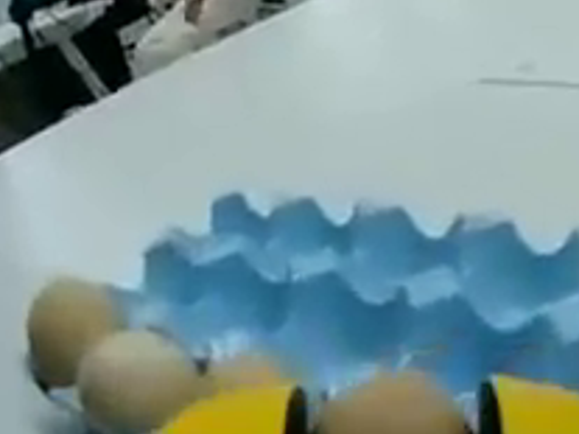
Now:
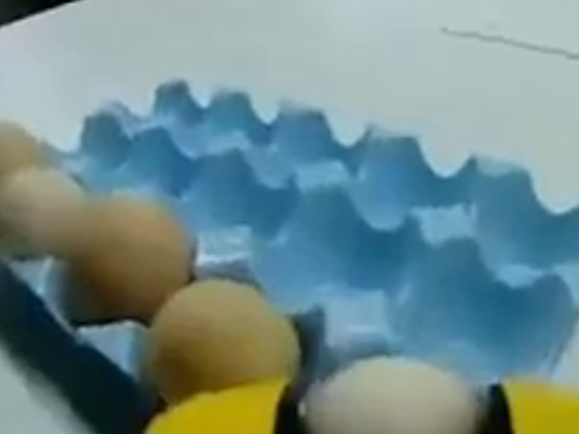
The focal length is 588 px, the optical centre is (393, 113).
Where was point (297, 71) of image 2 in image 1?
[355, 160]
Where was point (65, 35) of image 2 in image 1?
[91, 152]
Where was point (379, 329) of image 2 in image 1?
out of view
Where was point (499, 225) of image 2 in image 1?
out of view
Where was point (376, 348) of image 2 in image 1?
out of view
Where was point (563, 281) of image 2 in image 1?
out of view
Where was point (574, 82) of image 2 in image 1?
out of view
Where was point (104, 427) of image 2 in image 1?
out of view
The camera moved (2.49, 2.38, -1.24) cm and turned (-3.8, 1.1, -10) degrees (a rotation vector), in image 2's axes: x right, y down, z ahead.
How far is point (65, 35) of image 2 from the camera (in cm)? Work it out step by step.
Match in image 1: (91, 152)
Lens distortion: too large to triangulate
Depth by eye ≈ 50.9 cm
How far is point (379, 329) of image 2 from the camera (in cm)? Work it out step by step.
Match in image 1: out of view, so can't triangulate
Depth by eye ≈ 14.0 cm
